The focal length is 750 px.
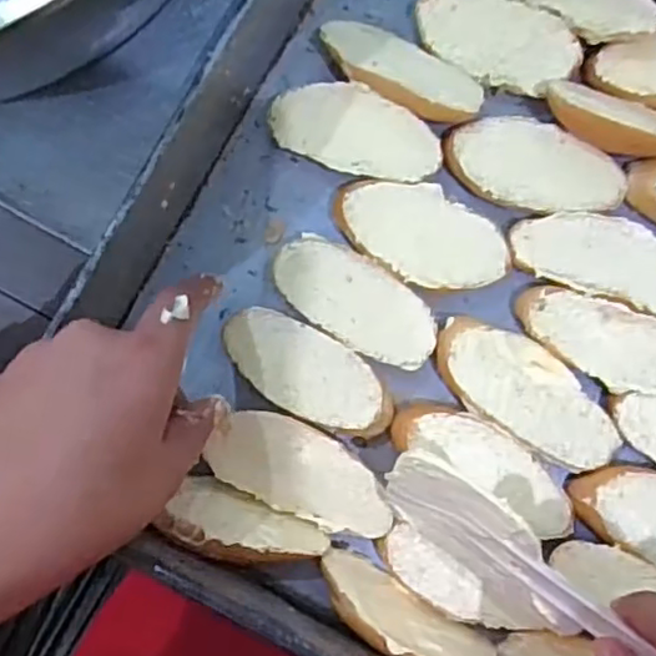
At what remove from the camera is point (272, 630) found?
306 mm

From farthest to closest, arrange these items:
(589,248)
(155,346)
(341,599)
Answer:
(589,248), (341,599), (155,346)

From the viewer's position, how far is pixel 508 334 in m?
0.371

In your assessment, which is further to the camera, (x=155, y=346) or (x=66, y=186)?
(x=66, y=186)

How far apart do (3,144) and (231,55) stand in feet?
0.441

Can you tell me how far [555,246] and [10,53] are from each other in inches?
11.12

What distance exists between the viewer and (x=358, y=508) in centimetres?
35.4

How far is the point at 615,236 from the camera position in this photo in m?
0.377

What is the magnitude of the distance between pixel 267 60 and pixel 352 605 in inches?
10.60

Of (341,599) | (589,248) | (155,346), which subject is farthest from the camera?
(589,248)

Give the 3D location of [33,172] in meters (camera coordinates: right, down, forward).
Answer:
(-0.153, -0.081, 0.394)

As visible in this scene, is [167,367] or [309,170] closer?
[167,367]

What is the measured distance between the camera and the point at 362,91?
14.84 inches

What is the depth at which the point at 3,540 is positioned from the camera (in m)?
0.222

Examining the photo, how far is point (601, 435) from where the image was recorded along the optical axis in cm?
36.9

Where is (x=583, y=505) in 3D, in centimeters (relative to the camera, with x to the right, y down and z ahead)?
(12.5, 8.7, 36.6)

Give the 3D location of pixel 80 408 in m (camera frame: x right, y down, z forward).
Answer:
(-0.083, 0.027, 0.253)

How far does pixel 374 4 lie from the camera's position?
401 mm

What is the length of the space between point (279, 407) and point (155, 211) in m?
0.110

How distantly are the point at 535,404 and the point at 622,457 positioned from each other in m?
0.058

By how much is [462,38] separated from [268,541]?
26.8 centimetres

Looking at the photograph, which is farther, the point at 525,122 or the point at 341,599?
the point at 525,122

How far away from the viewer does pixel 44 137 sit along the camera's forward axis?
391 millimetres
